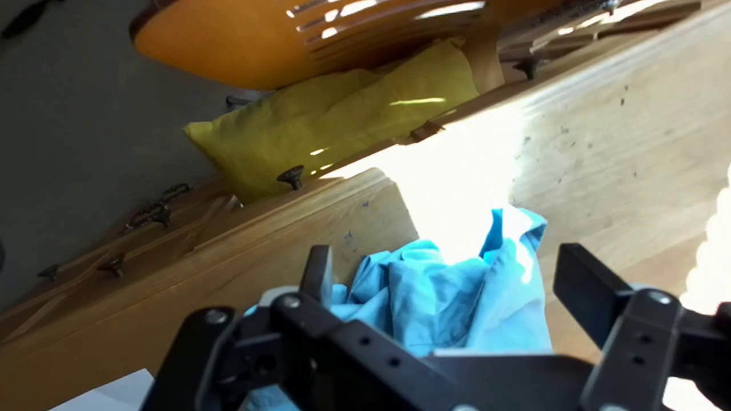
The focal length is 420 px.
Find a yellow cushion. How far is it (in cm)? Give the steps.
Location: (341, 112)
Opposite edges: (216, 165), (470, 70)
Apparent size = √((470 - 216)² + (165 - 70)²) = 271 px
Physical size ≈ 38.2 cm
Depth = focal length × physical size / apparent size = 420 × 38.2 / 271 = 59.2 cm
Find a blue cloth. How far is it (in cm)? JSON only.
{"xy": [468, 304], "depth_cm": 31.5}
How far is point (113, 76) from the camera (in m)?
1.024
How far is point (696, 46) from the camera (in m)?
0.343
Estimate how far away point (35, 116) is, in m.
1.030
